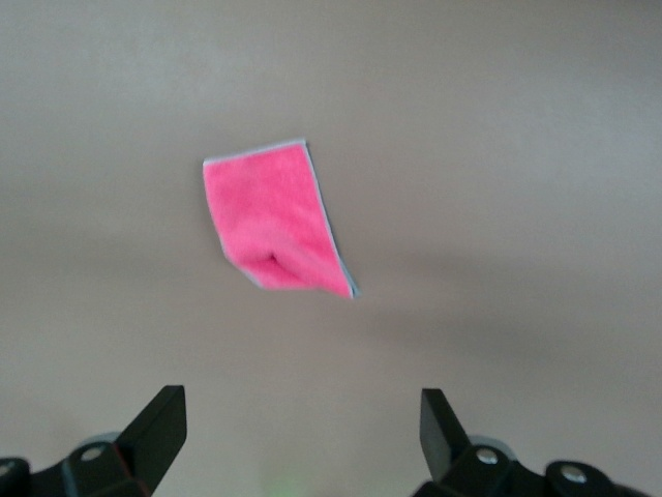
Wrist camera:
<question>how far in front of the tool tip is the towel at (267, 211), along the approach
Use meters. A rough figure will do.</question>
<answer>Around 0.35 meters</answer>
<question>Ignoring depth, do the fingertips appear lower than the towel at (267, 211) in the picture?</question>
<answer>Yes</answer>
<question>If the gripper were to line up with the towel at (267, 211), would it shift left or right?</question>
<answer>Left</answer>
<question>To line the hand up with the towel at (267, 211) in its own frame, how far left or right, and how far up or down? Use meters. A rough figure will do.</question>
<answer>Left: 0.07 meters / up: 0.07 meters</answer>
